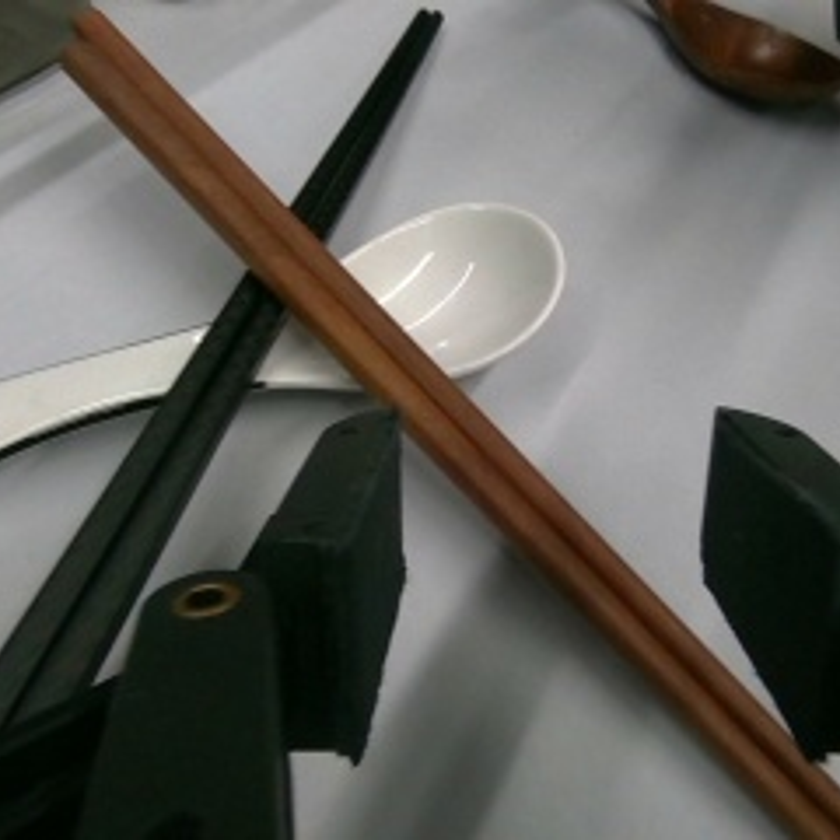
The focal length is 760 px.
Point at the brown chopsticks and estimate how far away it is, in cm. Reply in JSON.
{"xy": [449, 411], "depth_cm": 13.2}
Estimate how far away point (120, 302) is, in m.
0.16
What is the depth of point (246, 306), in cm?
14.6
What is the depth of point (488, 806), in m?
0.12
